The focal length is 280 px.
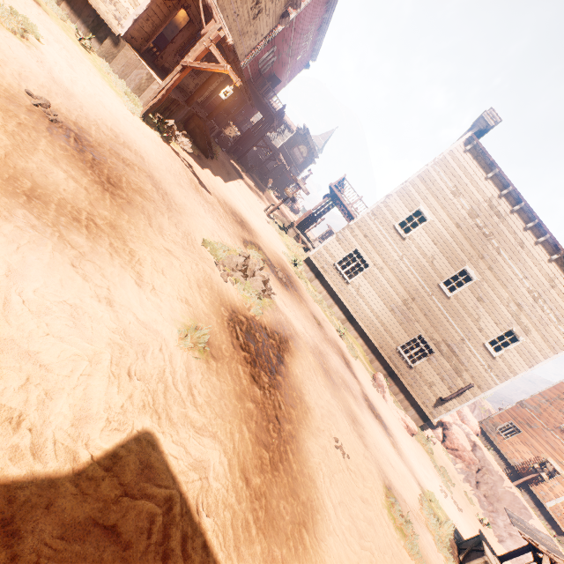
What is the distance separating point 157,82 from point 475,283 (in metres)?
17.0

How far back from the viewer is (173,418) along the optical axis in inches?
115

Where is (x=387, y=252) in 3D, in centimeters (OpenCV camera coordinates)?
(588, -165, 1575)

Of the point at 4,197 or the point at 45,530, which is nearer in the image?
the point at 45,530

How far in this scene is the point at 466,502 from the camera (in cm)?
1452

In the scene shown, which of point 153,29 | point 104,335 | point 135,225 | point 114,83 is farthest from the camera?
point 153,29

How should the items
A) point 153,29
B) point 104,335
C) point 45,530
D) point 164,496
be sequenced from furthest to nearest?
1. point 153,29
2. point 104,335
3. point 164,496
4. point 45,530

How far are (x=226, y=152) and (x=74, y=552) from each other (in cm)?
2530

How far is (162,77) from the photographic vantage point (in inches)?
441

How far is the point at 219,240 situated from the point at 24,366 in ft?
19.8

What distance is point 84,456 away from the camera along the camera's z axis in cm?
207

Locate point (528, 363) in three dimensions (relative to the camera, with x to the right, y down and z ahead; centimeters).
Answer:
(1305, 432, 1494)

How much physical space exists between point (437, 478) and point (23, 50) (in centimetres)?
1868

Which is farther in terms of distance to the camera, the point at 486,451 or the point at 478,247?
the point at 486,451

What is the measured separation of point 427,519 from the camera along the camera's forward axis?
25.3 ft

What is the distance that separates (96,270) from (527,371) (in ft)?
64.9

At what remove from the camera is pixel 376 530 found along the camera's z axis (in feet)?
16.2

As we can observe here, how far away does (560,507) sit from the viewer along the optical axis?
19.5 meters

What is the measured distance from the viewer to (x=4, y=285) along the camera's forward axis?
7.73 ft

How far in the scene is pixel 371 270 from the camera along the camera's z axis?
1602 cm

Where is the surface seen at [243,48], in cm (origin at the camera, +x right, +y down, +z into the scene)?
(-222, -1347, 1630)

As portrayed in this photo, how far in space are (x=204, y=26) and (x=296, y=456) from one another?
1198 centimetres

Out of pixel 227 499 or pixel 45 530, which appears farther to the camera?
pixel 227 499
